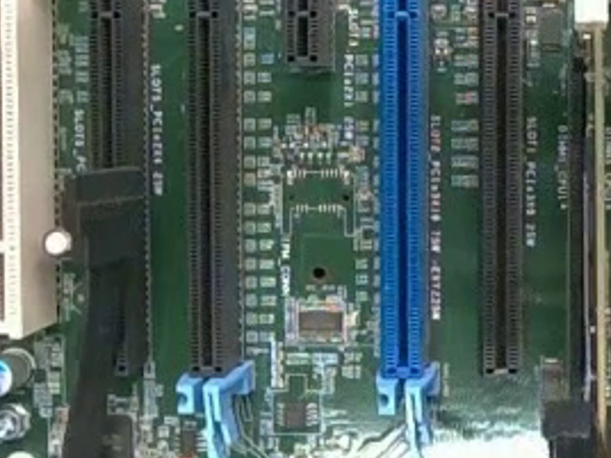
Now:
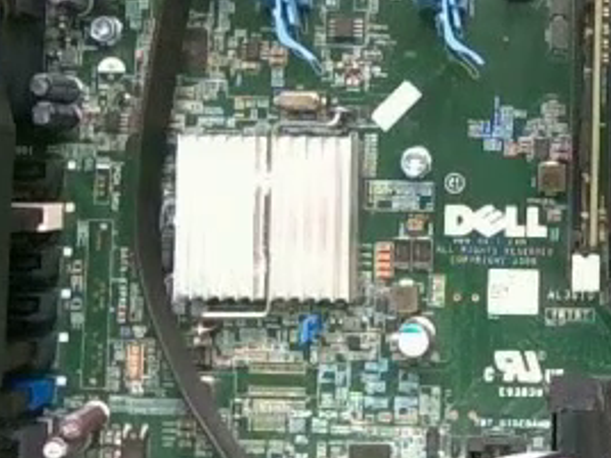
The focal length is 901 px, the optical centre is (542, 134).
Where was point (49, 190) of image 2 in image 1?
out of view
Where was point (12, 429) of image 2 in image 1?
out of view
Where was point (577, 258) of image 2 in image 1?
out of view
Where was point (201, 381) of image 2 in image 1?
out of view
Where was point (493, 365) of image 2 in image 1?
out of view
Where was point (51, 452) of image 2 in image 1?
out of view
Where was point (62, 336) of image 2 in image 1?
out of view
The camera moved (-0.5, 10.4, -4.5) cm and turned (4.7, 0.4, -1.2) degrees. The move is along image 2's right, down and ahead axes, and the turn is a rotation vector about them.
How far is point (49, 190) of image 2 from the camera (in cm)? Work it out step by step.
Same point in image 1: out of view, so can't triangulate
Depth: about 23.0 cm
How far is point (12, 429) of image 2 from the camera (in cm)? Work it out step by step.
Same point in image 1: out of view, so can't triangulate
Depth: about 21.9 cm
